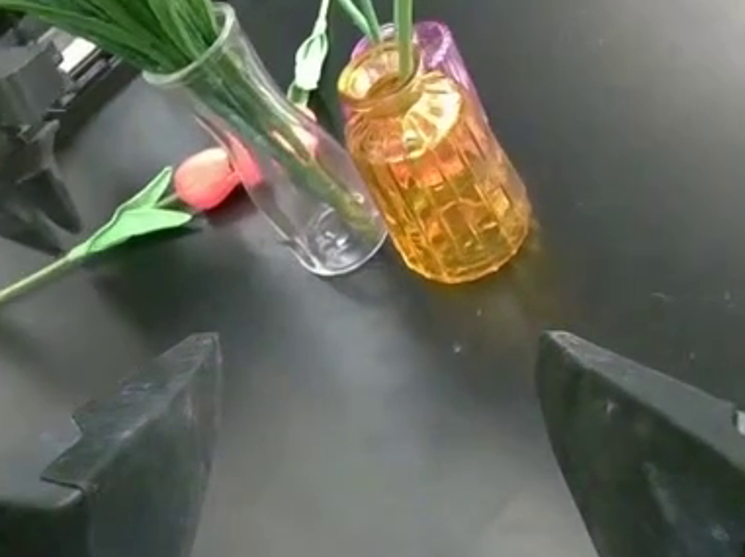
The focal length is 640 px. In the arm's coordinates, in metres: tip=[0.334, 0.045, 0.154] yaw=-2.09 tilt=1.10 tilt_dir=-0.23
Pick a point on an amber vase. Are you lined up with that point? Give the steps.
Amber vase: at (440, 174)
Where the gripper would land if lowered straight down: (590, 555)
Gap right in the picture ≈ -0.013 m
Gap up in the picture ≈ 0.129 m
Picture right, in the arm's axes = (cos(yaw), sin(yaw)) = (cos(-2.09), sin(-2.09)) = (-0.496, -0.868)
Picture up, in the arm's axes = (-sin(yaw), cos(yaw)) = (0.868, -0.496)
Move = gap right · picture right + gap up · picture up = -0.013 · (-0.496, -0.868) + 0.129 · (0.868, -0.496) = (0.118, -0.053) m
New position = tip + move = (0.334, 0.045) + (0.118, -0.053) = (0.452, -0.008) m
Length of the move = √(0.118² + (-0.053)²) = 0.129 m
Lined up (within 0.02 m)? 0.129 ≥ 0.02, so no
